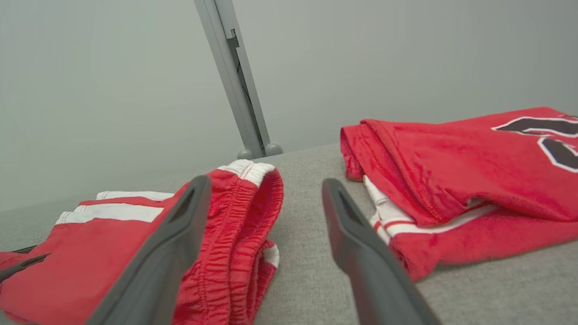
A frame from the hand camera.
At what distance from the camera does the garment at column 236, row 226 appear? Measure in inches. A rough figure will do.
Depth: 7 inches.
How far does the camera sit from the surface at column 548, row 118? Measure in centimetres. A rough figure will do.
About 28 centimetres.
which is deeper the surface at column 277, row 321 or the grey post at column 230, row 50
My answer is the grey post at column 230, row 50.
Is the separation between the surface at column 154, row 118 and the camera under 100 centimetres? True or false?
true
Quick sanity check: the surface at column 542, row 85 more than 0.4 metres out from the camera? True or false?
true
